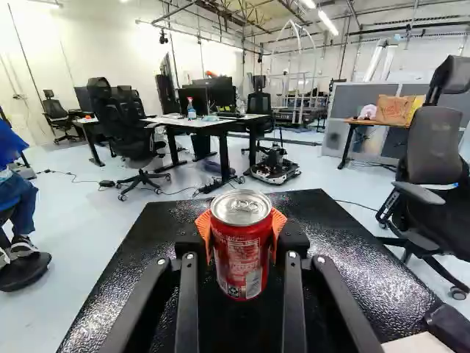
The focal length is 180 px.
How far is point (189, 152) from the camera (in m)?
3.58
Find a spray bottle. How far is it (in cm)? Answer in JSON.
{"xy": [192, 109], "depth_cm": 199.2}
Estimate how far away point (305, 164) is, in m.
3.02
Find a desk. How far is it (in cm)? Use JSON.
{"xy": [220, 125], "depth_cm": 184.7}
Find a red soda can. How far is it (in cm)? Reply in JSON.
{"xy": [242, 254], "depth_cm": 14.9}
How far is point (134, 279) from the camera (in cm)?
25.1
